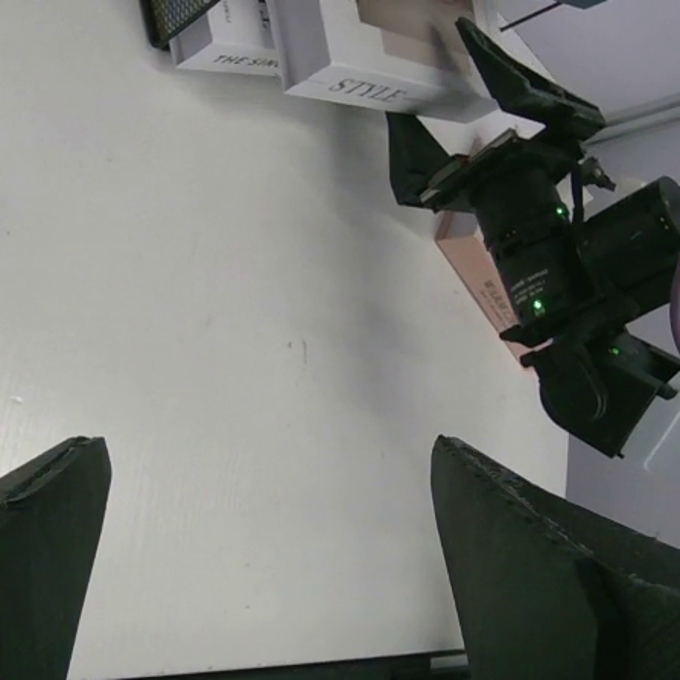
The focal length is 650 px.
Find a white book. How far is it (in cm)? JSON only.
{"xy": [225, 41], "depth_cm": 39.0}
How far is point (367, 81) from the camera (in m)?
0.400
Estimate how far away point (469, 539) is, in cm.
11.9
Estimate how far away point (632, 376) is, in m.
0.403
